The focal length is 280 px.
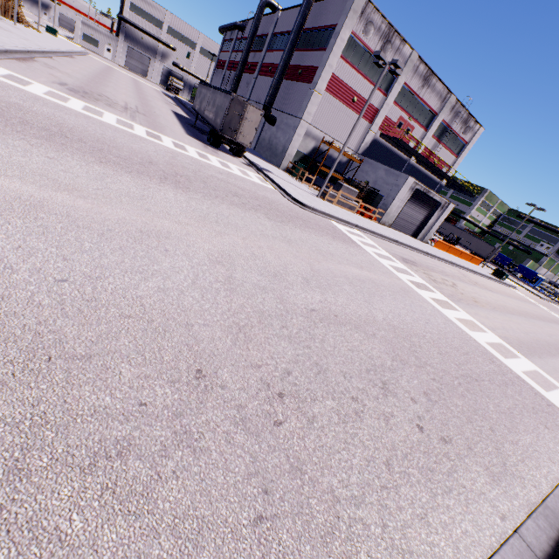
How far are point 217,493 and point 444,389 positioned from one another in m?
5.60

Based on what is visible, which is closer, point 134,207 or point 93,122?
point 134,207

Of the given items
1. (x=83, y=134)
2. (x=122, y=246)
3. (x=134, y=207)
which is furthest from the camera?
(x=83, y=134)

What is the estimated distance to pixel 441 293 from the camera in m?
14.8

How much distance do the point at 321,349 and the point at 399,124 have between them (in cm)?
3416

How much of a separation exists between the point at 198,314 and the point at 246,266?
252cm

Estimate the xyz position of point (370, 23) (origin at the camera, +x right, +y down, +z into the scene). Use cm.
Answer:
(789, -2216, 2416)

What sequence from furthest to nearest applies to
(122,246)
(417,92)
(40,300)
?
(417,92), (122,246), (40,300)

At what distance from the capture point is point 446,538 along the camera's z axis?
3307 mm

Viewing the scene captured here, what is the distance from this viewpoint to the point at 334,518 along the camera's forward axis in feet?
9.62

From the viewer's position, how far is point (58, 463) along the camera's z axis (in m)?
2.32

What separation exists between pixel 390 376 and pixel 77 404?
17.2 feet

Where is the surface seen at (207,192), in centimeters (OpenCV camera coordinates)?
(-280, -338, 1086)

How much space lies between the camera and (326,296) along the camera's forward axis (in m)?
7.64

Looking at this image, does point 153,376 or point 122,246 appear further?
point 122,246

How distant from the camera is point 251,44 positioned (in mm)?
36844

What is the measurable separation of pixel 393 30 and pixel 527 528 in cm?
3434

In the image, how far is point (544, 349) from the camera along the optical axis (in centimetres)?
1448

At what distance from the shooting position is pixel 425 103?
30938mm

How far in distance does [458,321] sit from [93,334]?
12710 millimetres

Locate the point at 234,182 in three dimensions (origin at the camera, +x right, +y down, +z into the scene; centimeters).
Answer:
(-237, -513, 1473)

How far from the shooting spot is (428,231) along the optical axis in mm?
31203

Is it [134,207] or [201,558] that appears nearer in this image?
[201,558]
